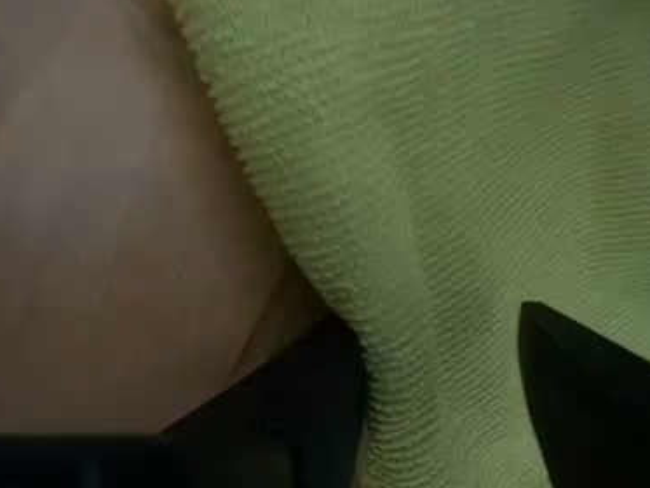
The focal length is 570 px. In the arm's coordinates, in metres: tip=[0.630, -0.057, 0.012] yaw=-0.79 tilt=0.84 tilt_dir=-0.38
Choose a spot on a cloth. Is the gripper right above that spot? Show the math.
Cloth: pixel (501, 178)
Spot straight below the gripper: (433, 330)
Gap right in the picture ≈ 0.027 m
Gap up in the picture ≈ 0.031 m
Picture right, in the arm's axes = (cos(yaw), sin(yaw)) = (cos(-0.79), sin(-0.79)) = (0.704, -0.710)
Picture up, in the arm's axes = (-sin(yaw), cos(yaw)) = (0.710, 0.704)
Move = gap right * picture right + gap up * picture up = 0.027 * (0.704, -0.710) + 0.031 * (0.710, 0.704) = (0.041, 0.003) m
Target = tip + move = (0.630, -0.057) + (0.041, 0.003) = (0.671, -0.054) m
Distance to move = sqrt(0.041^2 + 0.003^2) = 0.041 m
Lined up (within 0.02 m)? 0.041 >= 0.02, so no
